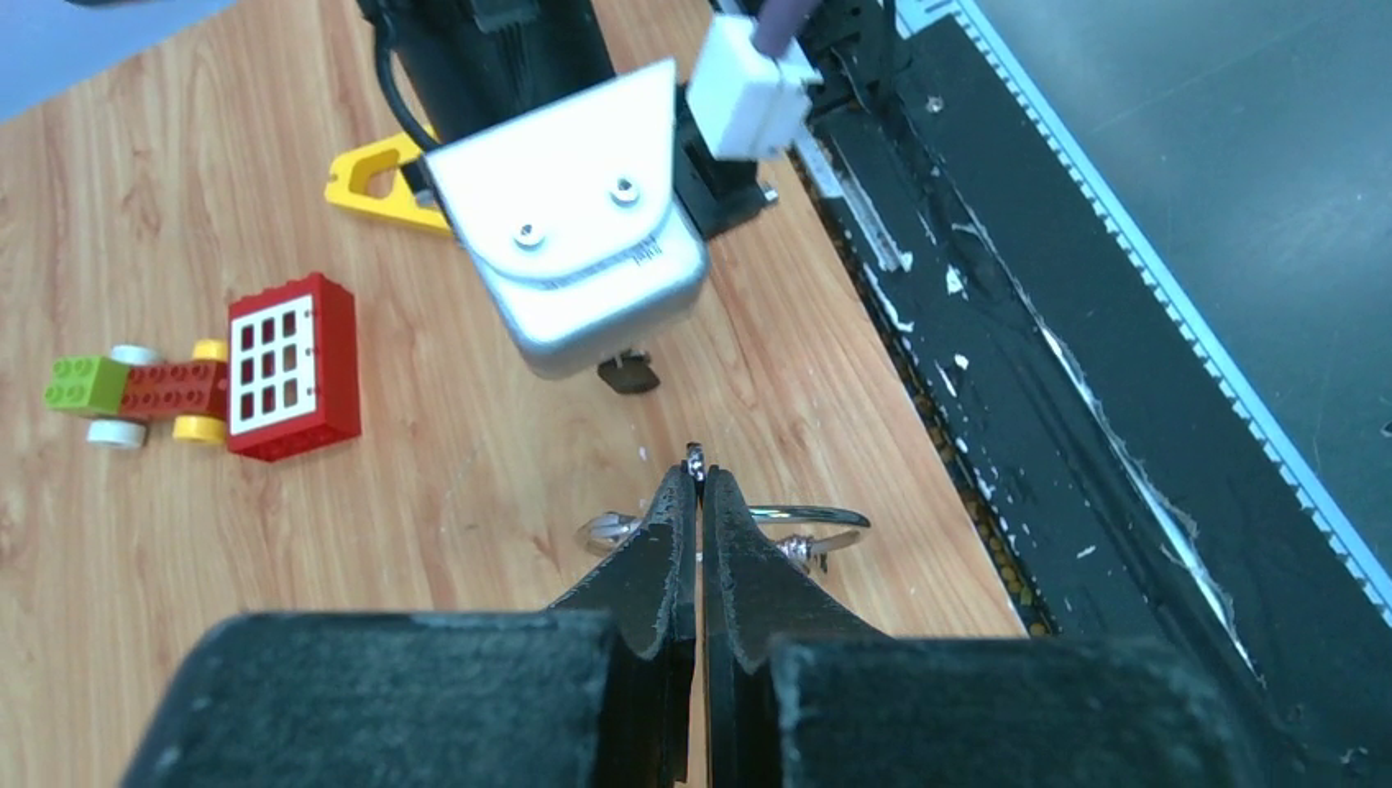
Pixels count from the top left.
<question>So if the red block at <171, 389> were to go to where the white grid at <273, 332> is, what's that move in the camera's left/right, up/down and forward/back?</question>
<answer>Right by 6.8 cm / up by 3.3 cm / back by 1.0 cm.</answer>
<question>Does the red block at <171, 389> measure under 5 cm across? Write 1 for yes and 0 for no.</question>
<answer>1</answer>
